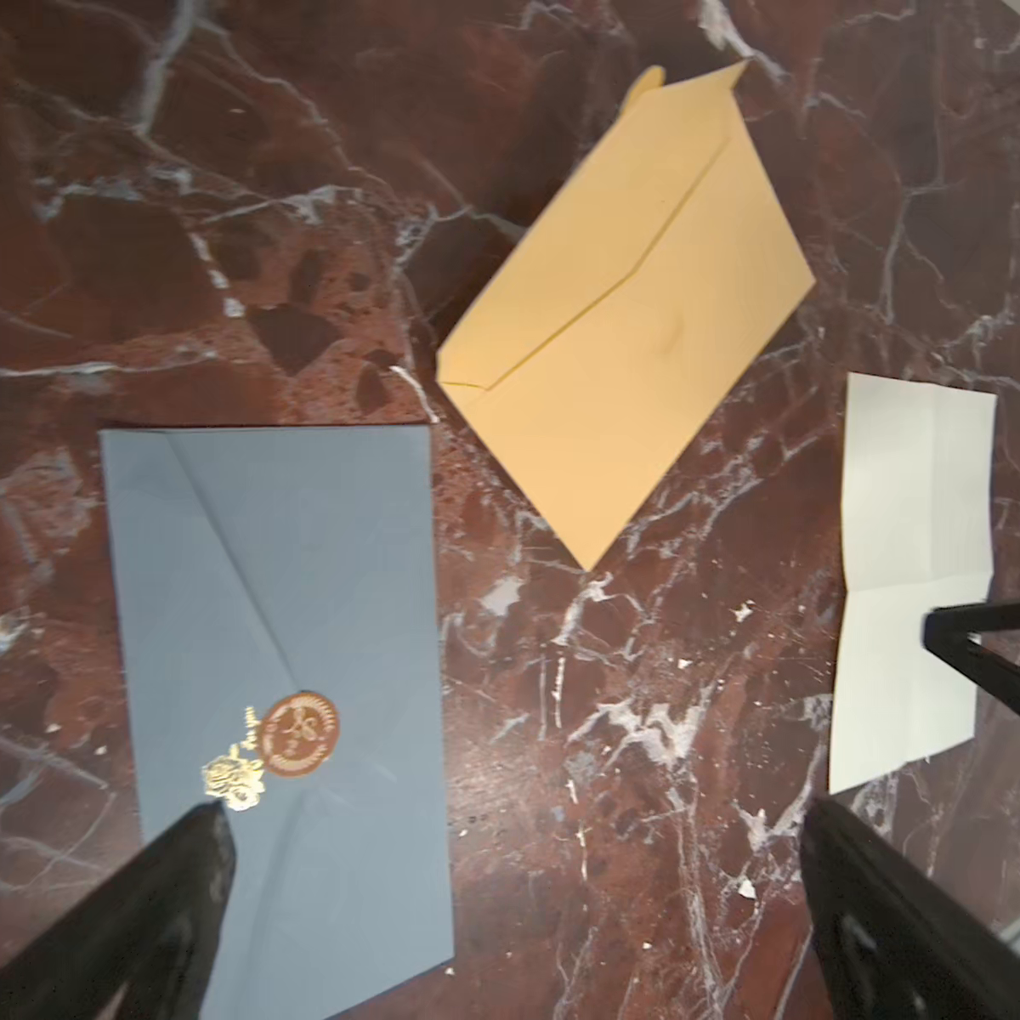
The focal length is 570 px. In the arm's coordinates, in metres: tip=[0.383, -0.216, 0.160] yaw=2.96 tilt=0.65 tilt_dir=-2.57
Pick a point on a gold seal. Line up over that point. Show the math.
Gold seal: pixel (300, 724)
Where the gripper would land: (333, 634)
Error right in the image ≈ -0.013 m
Error up in the image ≈ -0.030 m
Image right, in the arm's axes = (cos(yaw), sin(yaw)) = (cos(2.96), sin(2.96)) = (-0.984, 0.181)
Image up, in the arm's axes = (-sin(yaw), cos(yaw)) = (-0.181, -0.984)
Move = error right × image right + error up × image up = -0.013 × (-0.984, 0.181) + (-0.030) × (-0.181, -0.984) = (0.018, 0.027) m
Target = tip + move = (0.383, -0.216) + (0.018, 0.027) = (0.401, -0.189) m
Distance to move = √(0.018² + 0.027²) = 0.032 m
Lined up before moving (within 0.02 m)? 0.032 ≥ 0.02, so no
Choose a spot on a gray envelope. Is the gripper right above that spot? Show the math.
Gray envelope: pixel (272, 529)
Where the gripper would land: (333, 634)
Error right in the image ≈ -0.022 m
Error up in the image ≈ 0.040 m
Image right, in the arm's axes = (cos(yaw), sin(yaw)) = (cos(2.96), sin(2.96)) = (-0.984, 0.181)
Image up, in the arm's axes = (-sin(yaw), cos(yaw)) = (-0.181, -0.984)
Move = error right × image right + error up × image up = -0.022 × (-0.984, 0.181) + 0.040 × (-0.181, -0.984) = (0.014, -0.043) m
Target = tip + move = (0.383, -0.216) + (0.014, -0.043) = (0.397, -0.259) m
Distance to move = √(0.014² + (-0.043)²) = 0.045 m
Lined up (within 0.02 m)? 0.045 ≥ 0.02, so no
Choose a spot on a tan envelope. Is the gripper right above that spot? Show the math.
Tan envelope: pixel (651, 281)
Where the gripper would land: (333, 634)
Error right in the image ≈ 0.156 m
Error up in the image ≈ 0.149 m
Image right, in the arm's axes = (cos(yaw), sin(yaw)) = (cos(2.96), sin(2.96)) = (-0.984, 0.181)
Image up, in the arm's axes = (-sin(yaw), cos(yaw)) = (-0.181, -0.984)
Move = error right × image right + error up × image up = 0.156 × (-0.984, 0.181) + 0.149 × (-0.181, -0.984) = (-0.180, -0.118) m
Target = tip + move = (0.383, -0.216) + (-0.180, -0.118) = (0.203, -0.334) m
Distance to move = √((-0.180)² + (-0.118)²) = 0.215 m
Lined up (within 0.02 m)? 0.215 ≥ 0.02, so no
